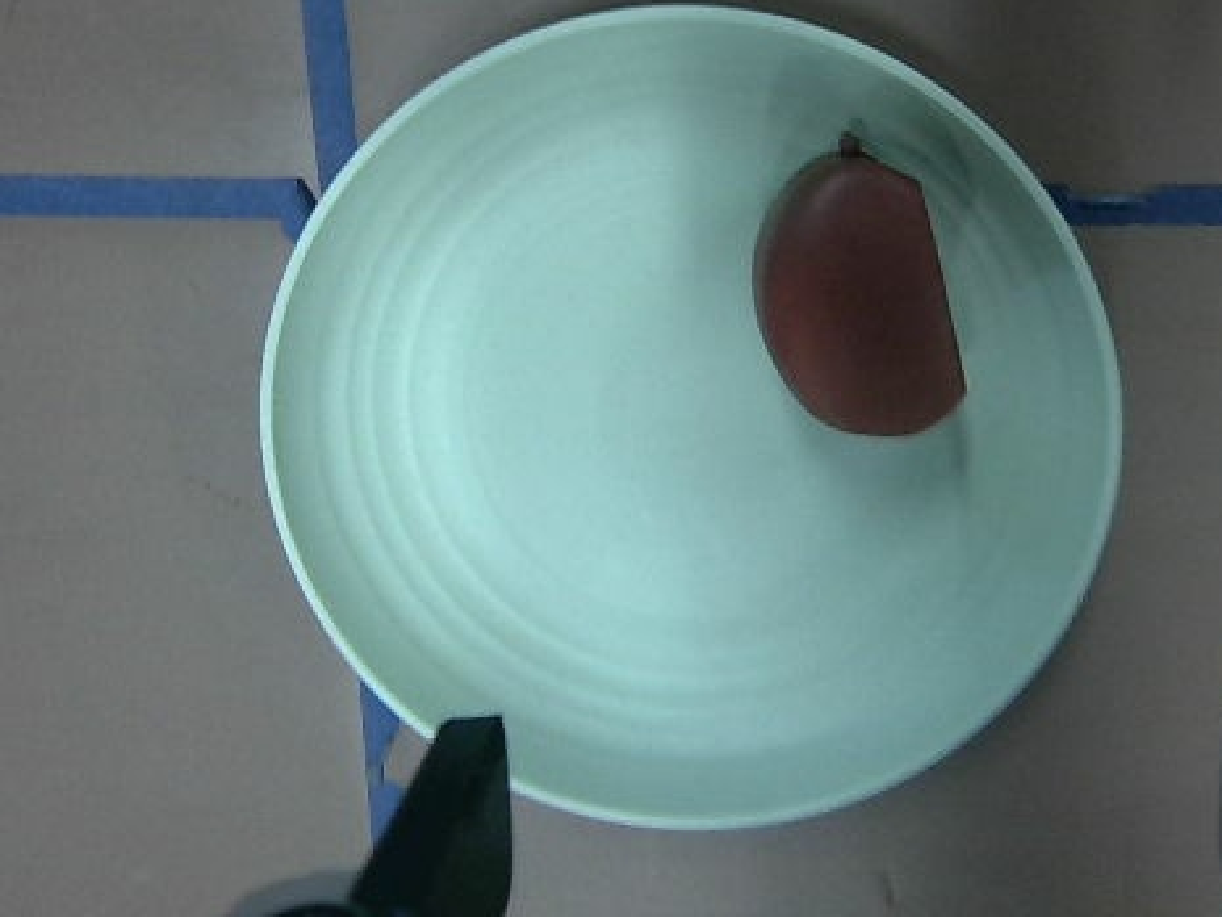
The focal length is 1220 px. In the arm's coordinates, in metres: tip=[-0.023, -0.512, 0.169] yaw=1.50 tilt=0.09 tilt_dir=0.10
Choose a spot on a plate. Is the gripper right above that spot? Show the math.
Plate: at (561, 503)
Going straight down, the gripper lands at: (807, 422)
Error right in the picture ≈ -0.063 m
Error up in the picture ≈ -0.020 m
Picture right, in the arm's axes = (cos(yaw), sin(yaw)) = (cos(1.50), sin(1.50)) = (0.071, 0.997)
Picture up, in the arm's axes = (-sin(yaw), cos(yaw)) = (-0.997, 0.071)
Move = error right * picture right + error up * picture up = -0.063 * (0.071, 0.997) + (-0.020) * (-0.997, 0.071) = (0.015, -0.064) m
New position = tip + move = (-0.023, -0.512) + (0.015, -0.064) = (-0.008, -0.576) m
Distance to move = sqrt(0.015^2 + (-0.064)^2) = 0.066 m
Lined up (within 0.02 m)? 0.066 >= 0.02, so no
